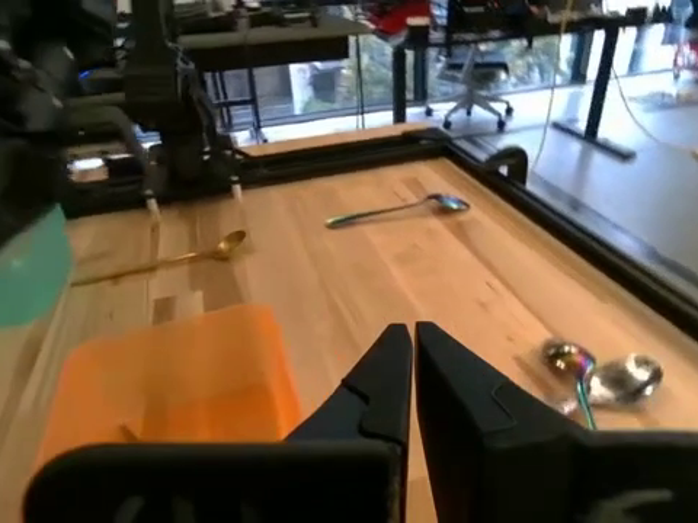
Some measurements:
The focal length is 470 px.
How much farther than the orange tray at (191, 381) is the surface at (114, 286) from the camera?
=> About 14.0 centimetres.
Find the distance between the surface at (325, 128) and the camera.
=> About 331.9 centimetres.
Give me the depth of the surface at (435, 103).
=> About 357.0 centimetres.
